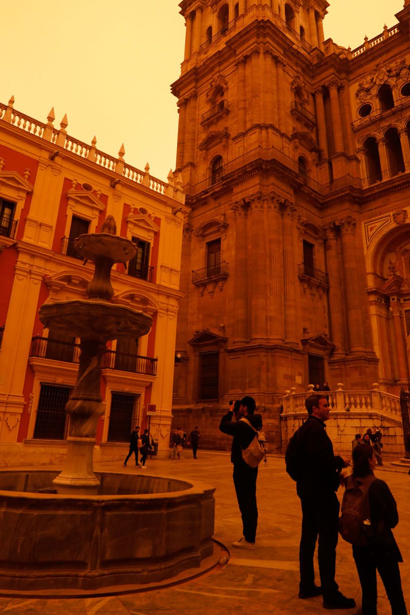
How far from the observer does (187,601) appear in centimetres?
399

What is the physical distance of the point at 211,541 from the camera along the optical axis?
19.3ft

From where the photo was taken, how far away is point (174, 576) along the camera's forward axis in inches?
182

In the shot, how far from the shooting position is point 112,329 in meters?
6.16

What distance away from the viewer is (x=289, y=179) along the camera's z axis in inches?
1043

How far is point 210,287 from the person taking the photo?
27146 millimetres

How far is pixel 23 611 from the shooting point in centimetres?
366

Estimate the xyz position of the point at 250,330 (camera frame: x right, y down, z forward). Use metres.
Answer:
(2.32, 1.10, 24.10)

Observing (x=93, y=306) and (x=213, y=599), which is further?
(x=93, y=306)

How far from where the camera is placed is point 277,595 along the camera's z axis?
4168mm

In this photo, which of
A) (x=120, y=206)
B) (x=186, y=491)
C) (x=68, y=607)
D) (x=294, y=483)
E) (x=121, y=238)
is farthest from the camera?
(x=120, y=206)

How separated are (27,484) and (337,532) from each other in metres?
4.75

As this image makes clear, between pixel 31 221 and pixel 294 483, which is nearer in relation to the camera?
pixel 294 483

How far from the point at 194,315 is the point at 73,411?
21.7m

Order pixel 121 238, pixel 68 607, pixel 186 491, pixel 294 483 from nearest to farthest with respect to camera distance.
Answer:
1. pixel 68 607
2. pixel 186 491
3. pixel 121 238
4. pixel 294 483

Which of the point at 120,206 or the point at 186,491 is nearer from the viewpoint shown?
the point at 186,491

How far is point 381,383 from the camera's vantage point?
25249 mm

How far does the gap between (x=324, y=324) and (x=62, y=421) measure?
16.3m

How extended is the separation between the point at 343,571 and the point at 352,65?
108 feet

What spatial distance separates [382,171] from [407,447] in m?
18.0

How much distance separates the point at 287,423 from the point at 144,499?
17.7 m

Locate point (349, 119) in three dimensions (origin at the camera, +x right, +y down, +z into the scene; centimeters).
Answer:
(966, -1261, 3019)

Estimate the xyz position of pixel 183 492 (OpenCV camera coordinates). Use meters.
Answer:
(-0.22, 1.82, 4.91)
